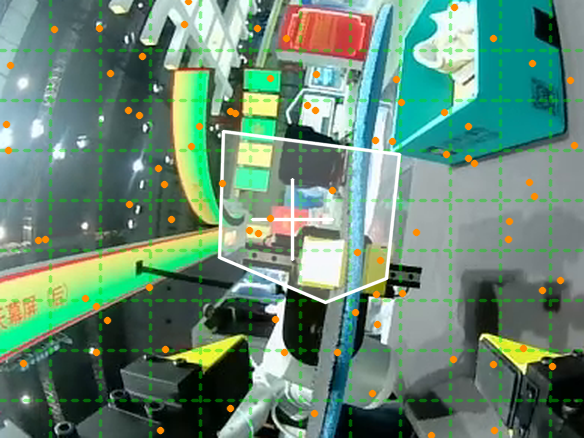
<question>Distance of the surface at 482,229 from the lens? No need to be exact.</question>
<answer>About 0.5 m</answer>
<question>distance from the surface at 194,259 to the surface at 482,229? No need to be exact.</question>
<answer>About 8.8 m</answer>
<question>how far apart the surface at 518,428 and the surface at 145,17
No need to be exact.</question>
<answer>About 8.1 m</answer>
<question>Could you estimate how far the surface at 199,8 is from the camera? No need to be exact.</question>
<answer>About 6.9 m</answer>
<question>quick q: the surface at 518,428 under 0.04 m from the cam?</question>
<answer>No</answer>
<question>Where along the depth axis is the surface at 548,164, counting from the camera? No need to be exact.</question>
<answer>About 0.3 m</answer>
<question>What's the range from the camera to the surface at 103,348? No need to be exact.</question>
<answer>About 6.2 m</answer>
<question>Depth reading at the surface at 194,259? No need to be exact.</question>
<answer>About 8.6 m</answer>
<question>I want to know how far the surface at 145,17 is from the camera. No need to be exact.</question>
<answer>About 5.7 m</answer>
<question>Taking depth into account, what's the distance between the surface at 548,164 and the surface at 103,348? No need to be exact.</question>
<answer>About 8.3 m</answer>
